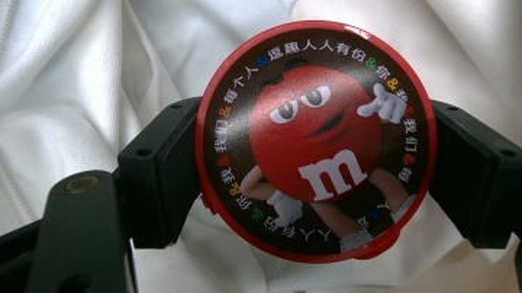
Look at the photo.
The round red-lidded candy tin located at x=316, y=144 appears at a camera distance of 7.3 cm.
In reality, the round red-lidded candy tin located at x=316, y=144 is 5.7 cm wide.
